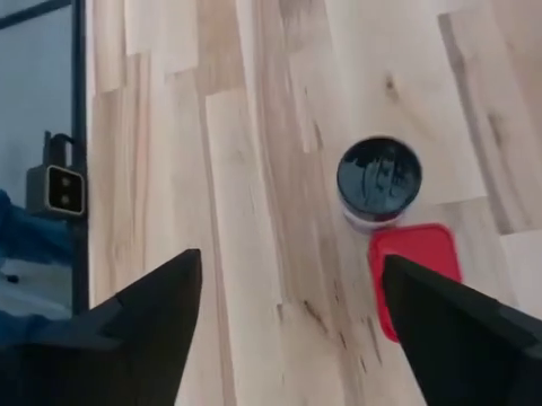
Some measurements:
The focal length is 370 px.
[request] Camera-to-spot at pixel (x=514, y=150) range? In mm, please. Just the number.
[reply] 288
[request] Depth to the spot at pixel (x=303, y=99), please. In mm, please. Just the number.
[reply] 340
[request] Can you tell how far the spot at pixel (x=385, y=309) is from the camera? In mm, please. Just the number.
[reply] 213
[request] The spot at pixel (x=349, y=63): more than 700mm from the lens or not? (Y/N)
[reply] N.
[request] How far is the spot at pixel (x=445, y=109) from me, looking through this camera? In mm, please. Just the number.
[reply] 308
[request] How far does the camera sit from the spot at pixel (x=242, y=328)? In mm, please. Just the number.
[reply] 311
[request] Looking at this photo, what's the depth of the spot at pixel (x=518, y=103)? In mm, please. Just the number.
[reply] 295
